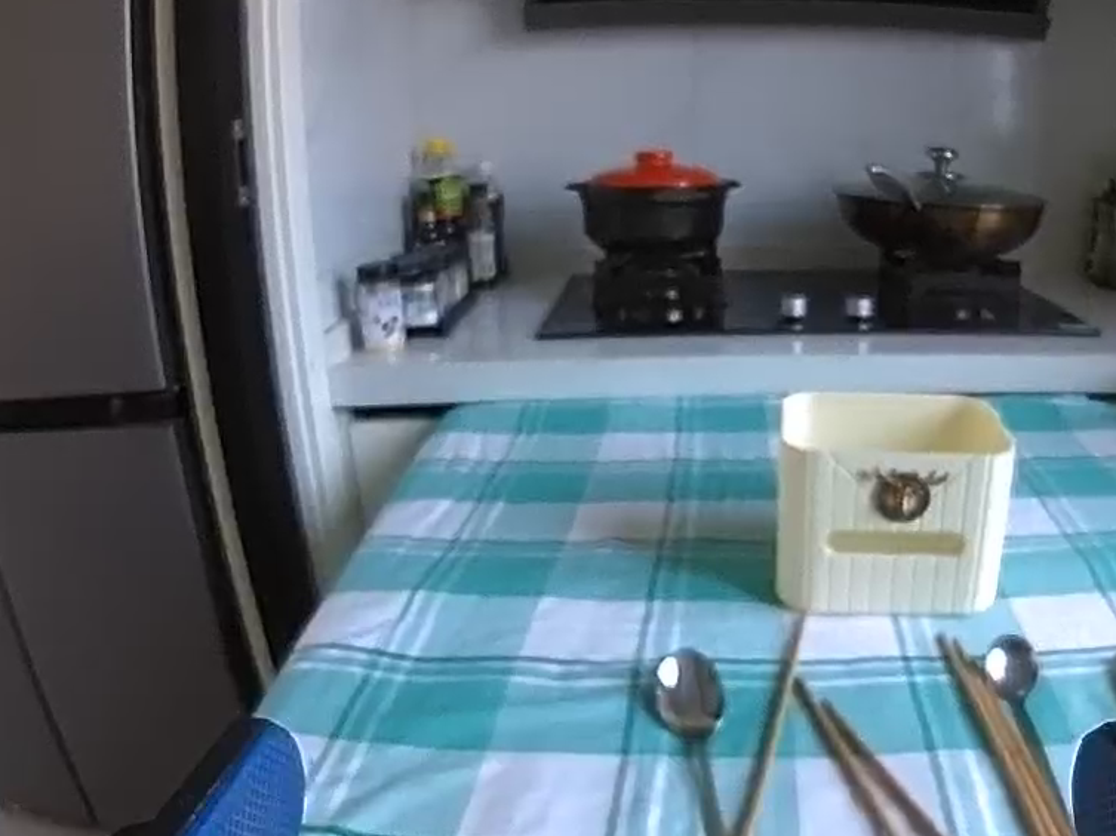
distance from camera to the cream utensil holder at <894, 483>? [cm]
60.0 centimetres

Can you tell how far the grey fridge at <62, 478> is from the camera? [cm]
104.4 centimetres

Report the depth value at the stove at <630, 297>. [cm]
127.3 centimetres

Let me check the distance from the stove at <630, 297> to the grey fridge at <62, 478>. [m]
0.845 metres

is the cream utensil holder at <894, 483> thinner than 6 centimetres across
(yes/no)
No

